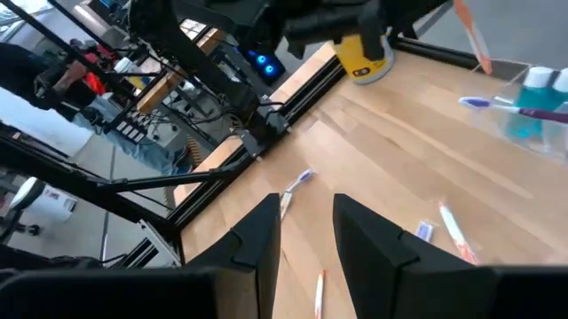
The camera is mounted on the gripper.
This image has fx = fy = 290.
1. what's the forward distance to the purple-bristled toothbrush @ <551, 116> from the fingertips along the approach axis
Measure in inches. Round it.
~9 in
